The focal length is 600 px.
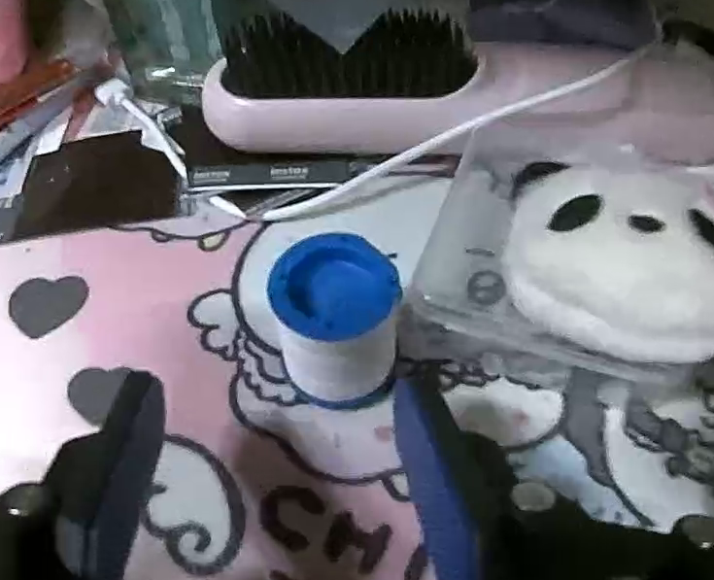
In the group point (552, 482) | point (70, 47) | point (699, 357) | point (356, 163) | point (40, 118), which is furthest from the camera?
point (70, 47)

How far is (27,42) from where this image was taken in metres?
0.240

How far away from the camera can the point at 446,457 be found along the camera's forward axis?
95mm

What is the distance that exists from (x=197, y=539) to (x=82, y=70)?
0.209 meters

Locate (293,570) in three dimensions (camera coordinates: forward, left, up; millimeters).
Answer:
(125, 13, -64)

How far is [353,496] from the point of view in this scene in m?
0.136

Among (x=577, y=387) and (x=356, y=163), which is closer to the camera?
(x=577, y=387)

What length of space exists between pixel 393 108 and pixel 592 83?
0.209ft

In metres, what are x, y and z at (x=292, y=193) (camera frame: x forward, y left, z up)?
(0.194, 0.021, 0.032)

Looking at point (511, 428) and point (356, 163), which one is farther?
point (356, 163)

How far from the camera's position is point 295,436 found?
0.477 feet

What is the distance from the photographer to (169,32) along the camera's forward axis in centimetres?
21.2

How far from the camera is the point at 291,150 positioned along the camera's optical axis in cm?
19.9

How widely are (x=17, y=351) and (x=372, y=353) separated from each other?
0.367 feet

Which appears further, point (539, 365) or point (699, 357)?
point (539, 365)

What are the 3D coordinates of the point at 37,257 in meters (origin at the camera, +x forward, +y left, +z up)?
(0.186, 0.111, 0.009)

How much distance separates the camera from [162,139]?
21.5 centimetres

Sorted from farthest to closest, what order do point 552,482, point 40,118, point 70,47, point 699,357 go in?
point 70,47 → point 40,118 → point 552,482 → point 699,357

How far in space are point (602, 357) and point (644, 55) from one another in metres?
0.118

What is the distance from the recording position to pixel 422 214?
0.190m

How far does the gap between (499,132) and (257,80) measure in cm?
8.2

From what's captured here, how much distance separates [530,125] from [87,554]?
0.169 meters

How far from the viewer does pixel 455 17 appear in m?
0.197
